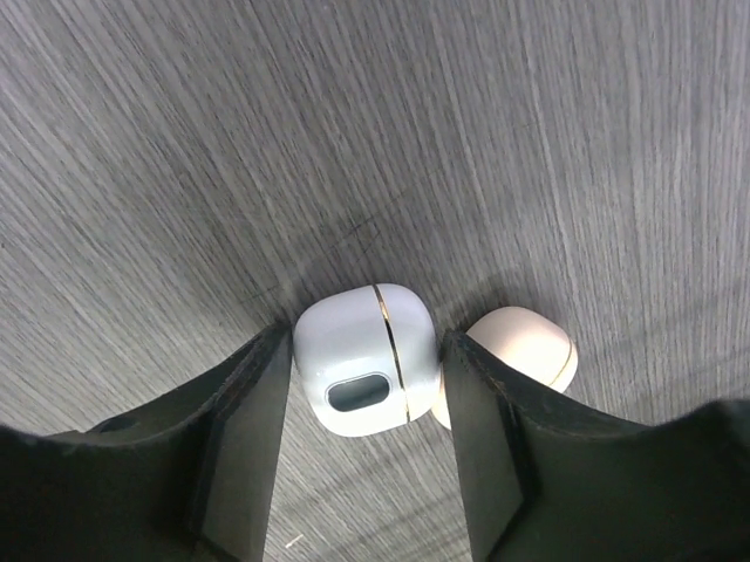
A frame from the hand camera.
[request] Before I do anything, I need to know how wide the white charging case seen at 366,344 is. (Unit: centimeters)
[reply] 4.2 centimeters
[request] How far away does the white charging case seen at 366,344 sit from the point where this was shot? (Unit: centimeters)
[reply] 13.5 centimeters
